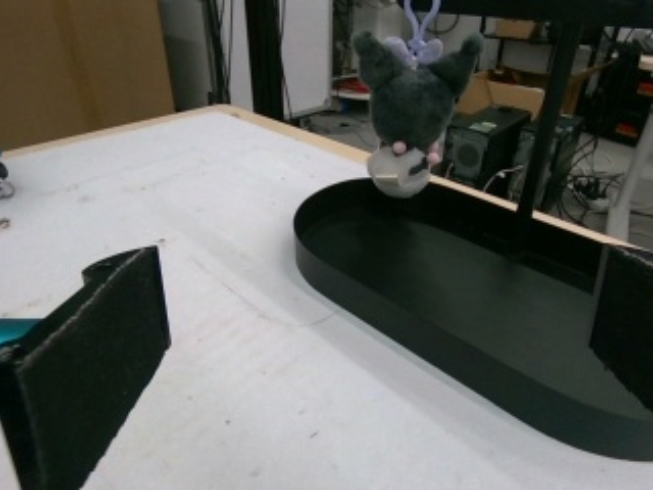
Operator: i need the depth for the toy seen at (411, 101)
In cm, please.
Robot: 31.6 cm
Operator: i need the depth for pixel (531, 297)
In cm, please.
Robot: 30.8 cm
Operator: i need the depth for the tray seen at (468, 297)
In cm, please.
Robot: 30.8 cm
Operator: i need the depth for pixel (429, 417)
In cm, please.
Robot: 22.8 cm
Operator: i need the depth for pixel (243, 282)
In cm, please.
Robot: 32.4 cm
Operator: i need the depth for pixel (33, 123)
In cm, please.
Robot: 174.9 cm
